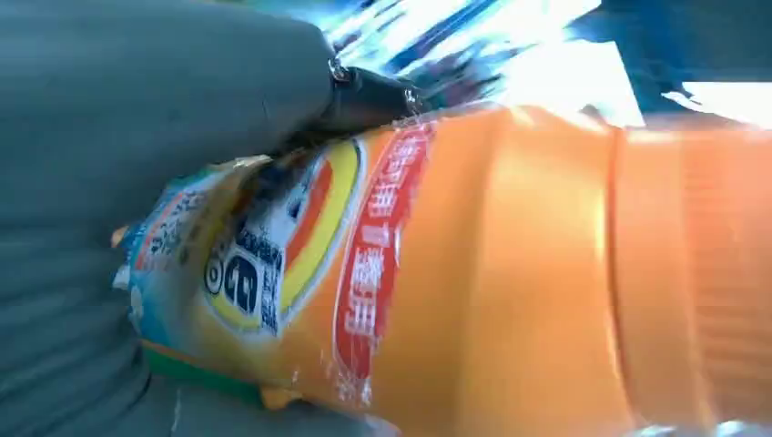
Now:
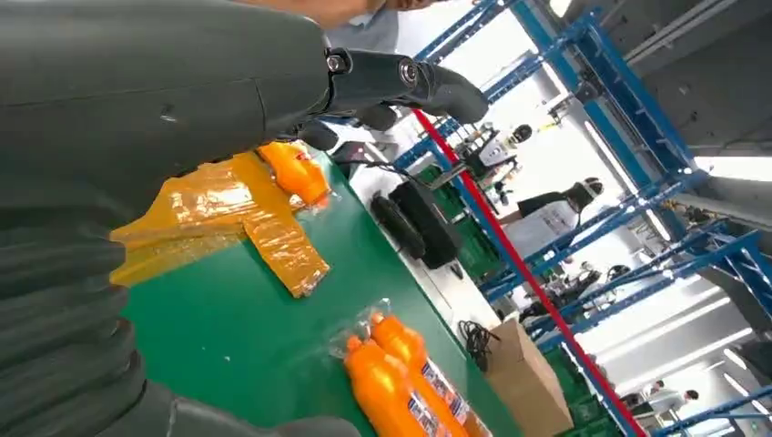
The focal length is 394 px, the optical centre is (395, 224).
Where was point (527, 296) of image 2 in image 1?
hidden
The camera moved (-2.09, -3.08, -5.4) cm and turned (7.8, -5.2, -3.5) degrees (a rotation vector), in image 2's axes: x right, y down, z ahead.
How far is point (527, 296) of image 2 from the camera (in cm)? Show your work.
Same point in image 1: hidden, so can't triangulate
Depth ≈ 193.5 cm
